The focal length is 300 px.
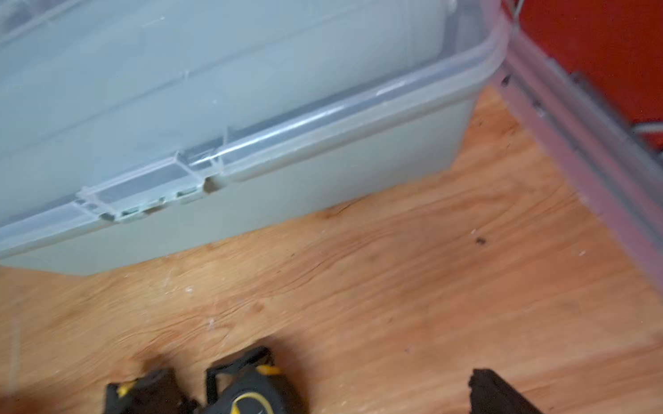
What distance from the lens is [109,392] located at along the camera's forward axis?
0.226 m

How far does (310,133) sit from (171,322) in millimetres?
224

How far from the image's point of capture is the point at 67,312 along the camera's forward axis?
1.037ft

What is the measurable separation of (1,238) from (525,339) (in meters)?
0.361

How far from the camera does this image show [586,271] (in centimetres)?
20.0

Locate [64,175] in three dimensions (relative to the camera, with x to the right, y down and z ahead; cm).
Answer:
(-18.2, -2.0, 20.2)

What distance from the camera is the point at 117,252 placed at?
26.6 cm

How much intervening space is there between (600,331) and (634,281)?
3.8 centimetres

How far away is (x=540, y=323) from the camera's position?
7.68 inches

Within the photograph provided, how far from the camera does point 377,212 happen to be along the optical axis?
0.260m

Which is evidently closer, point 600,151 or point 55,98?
point 55,98

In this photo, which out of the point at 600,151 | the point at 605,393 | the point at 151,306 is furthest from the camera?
the point at 151,306

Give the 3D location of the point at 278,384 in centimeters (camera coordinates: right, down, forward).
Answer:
(-3.7, 11.3, 20.0)

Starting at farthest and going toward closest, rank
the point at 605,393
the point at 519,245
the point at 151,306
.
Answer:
the point at 151,306
the point at 519,245
the point at 605,393

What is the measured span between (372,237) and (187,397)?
196 millimetres

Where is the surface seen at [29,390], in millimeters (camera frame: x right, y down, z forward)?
(-303, 172, 289)

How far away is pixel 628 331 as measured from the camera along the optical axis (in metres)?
0.182

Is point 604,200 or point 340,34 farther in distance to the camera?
point 604,200

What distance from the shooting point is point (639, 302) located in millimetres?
186

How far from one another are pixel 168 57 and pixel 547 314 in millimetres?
264

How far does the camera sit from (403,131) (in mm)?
186

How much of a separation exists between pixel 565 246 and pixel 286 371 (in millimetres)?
219
